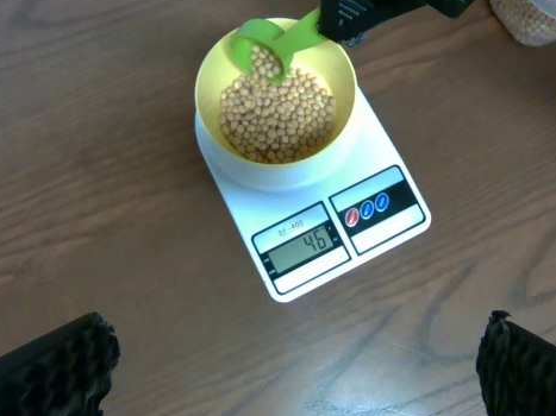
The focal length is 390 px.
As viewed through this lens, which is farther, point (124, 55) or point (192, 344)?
point (124, 55)

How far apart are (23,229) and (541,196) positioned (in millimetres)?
469

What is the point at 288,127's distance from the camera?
313mm

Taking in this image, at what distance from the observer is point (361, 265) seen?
332 mm

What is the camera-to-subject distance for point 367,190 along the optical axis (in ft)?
1.068

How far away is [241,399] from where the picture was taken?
31.5cm

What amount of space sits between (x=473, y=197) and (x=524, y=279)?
82 millimetres

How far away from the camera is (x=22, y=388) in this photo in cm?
6.8

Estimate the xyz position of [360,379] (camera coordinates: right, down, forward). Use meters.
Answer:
(0.067, 0.140, 0.312)

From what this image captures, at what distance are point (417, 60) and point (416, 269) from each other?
20.5 centimetres

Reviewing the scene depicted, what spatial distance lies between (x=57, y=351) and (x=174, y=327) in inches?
10.56

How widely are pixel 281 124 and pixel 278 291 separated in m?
0.136

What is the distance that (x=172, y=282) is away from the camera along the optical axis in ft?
1.114

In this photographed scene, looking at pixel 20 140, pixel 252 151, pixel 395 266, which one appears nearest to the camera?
pixel 252 151

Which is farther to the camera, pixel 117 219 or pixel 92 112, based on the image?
pixel 92 112

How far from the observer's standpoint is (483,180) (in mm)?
341

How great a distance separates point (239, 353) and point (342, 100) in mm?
223

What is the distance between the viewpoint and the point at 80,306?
34.0cm

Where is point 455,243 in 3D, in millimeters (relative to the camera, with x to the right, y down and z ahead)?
(156, 31, 331)

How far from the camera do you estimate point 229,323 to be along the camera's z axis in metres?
0.329

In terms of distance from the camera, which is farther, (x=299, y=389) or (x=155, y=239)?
(x=155, y=239)

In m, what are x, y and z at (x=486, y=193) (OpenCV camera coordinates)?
(0.189, -0.013, 0.339)

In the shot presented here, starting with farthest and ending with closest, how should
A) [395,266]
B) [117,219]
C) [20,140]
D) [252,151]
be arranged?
[20,140]
[117,219]
[395,266]
[252,151]
